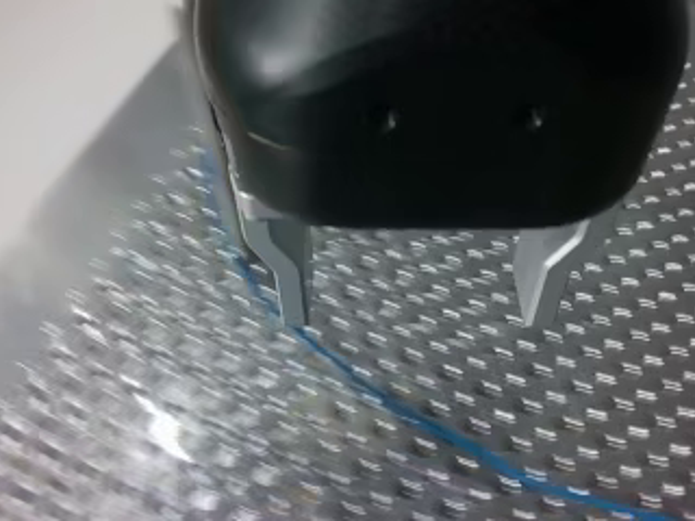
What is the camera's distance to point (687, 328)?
1.101 ft

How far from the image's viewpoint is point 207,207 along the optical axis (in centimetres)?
36.6

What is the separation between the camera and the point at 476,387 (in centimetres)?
31.7

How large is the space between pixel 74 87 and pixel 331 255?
19.4 cm

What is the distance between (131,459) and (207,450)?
0.033m

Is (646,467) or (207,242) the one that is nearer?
(646,467)

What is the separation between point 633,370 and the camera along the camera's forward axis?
323 mm

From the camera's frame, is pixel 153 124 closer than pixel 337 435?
No

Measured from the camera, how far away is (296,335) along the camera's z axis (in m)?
0.329

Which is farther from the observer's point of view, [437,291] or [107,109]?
[107,109]

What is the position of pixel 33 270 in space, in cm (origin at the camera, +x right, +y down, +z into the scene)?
(-16.0, 0.5, 34.3)

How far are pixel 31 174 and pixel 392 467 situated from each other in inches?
9.98

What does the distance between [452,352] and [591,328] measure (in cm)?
7.4

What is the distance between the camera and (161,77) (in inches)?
16.26

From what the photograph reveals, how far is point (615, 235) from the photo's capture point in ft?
1.193

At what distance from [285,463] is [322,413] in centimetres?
2.8

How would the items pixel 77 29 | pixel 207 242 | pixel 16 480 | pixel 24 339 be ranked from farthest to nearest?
pixel 77 29
pixel 207 242
pixel 24 339
pixel 16 480

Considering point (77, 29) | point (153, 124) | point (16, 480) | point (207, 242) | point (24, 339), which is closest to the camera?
point (16, 480)

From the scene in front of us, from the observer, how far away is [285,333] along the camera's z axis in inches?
12.95

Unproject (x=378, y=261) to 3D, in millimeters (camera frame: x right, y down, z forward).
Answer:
(17, 1, 351)

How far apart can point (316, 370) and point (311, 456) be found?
0.138ft

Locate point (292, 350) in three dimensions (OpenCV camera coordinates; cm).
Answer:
(-2.7, 4.4, 32.5)

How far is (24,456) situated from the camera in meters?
0.296
